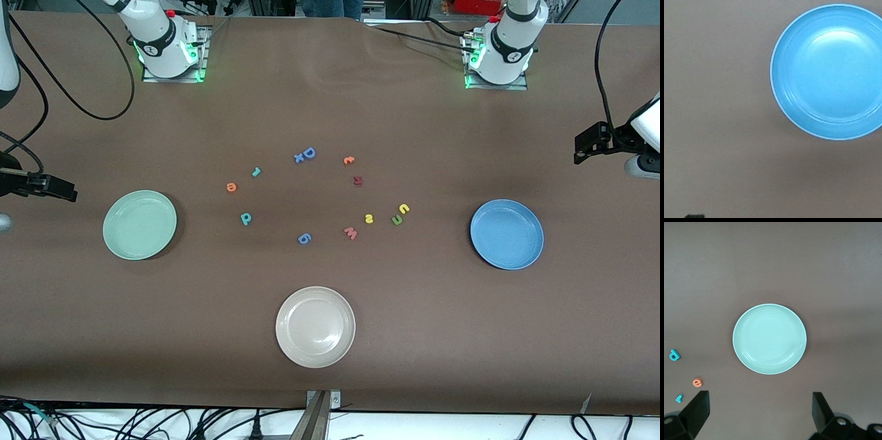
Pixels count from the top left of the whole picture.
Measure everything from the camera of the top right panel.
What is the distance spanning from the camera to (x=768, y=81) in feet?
1.841

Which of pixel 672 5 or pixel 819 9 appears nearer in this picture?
pixel 819 9

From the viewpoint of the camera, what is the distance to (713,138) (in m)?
0.595

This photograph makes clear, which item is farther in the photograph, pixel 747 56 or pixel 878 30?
pixel 747 56

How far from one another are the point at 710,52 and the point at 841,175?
27.6cm

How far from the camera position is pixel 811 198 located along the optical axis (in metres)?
0.592

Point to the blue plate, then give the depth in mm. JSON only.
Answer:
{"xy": [838, 71], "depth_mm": 534}

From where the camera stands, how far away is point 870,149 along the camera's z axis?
55.9cm

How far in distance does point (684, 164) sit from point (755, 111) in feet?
0.468

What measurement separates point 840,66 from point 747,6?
6.35 inches

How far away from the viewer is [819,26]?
1.714ft

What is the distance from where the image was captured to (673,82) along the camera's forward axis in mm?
586

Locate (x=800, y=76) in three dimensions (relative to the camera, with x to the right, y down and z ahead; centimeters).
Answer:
(4.2, -4.9, 54.4)

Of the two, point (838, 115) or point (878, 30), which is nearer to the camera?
point (878, 30)

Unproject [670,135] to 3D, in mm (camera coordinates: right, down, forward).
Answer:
(-155, 40, 606)

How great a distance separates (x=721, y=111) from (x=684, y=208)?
0.172 metres

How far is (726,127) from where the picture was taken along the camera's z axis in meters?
0.588

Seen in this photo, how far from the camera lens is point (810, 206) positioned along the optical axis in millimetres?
595
